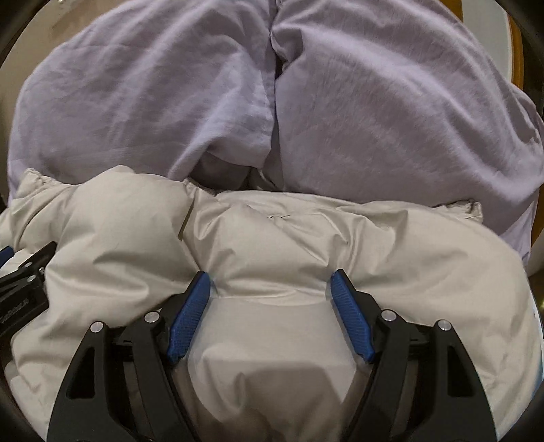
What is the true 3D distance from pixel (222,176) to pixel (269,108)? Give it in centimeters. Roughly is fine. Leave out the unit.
8
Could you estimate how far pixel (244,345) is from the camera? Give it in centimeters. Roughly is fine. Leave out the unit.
8
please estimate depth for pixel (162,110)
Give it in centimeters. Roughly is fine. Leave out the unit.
15
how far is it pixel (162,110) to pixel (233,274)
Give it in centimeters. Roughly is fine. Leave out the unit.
15
